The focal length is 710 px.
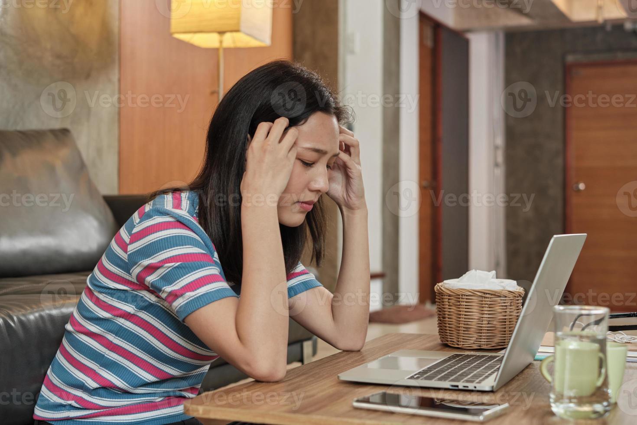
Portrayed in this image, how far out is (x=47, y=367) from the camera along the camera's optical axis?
1.54 meters

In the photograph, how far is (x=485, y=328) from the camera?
120 centimetres

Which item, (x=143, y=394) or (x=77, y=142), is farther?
(x=77, y=142)

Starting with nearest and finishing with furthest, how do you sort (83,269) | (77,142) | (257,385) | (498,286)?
(257,385)
(498,286)
(83,269)
(77,142)

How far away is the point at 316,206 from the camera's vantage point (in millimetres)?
1435

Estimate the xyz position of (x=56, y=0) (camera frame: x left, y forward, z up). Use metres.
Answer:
(1.10, 2.97, 0.89)

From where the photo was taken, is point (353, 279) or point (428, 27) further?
point (428, 27)

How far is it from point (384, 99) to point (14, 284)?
11.4 feet

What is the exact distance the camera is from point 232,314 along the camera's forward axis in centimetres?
98

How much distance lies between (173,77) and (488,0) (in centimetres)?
295

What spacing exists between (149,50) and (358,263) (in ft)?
8.18

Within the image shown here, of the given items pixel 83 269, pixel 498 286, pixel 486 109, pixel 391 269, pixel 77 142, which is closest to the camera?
pixel 498 286

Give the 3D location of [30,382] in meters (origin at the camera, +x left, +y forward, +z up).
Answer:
(0.61, 1.50, -0.36)

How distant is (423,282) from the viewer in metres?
6.20

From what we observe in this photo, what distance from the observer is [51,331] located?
1.57 meters

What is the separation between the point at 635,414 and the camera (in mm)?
788

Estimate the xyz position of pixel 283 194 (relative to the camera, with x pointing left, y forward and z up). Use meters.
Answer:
(0.06, 1.18, 0.03)

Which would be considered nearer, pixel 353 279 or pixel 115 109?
pixel 353 279

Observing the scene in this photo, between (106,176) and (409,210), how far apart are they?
300 cm

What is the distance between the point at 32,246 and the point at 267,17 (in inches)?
72.9

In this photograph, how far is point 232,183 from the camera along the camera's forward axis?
1161 mm

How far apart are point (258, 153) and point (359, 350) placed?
41 cm

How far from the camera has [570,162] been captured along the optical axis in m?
7.16
